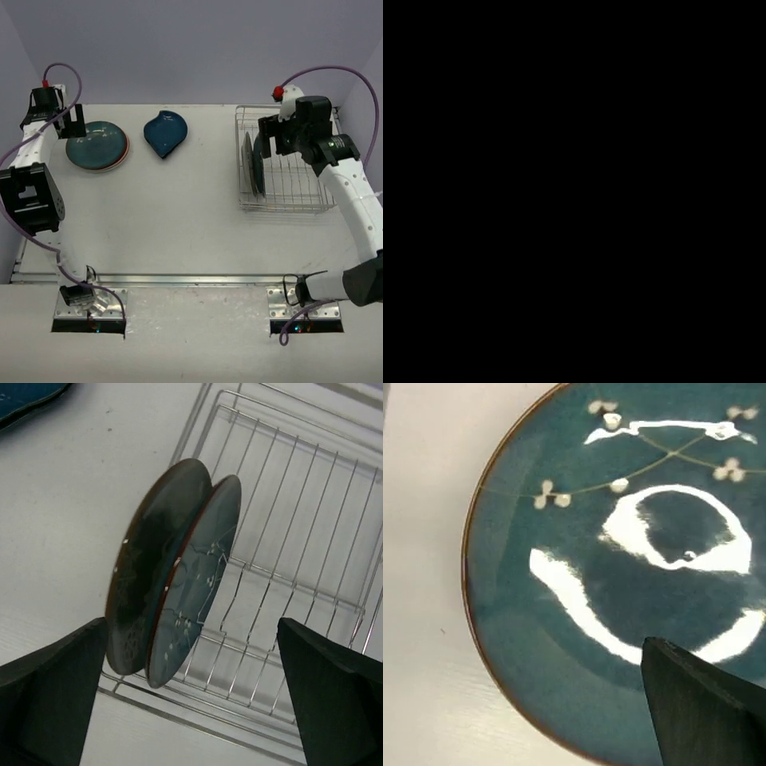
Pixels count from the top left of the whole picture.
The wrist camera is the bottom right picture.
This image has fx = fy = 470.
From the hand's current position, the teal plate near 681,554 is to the right.
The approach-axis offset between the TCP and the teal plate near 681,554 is 9.4 centimetres.
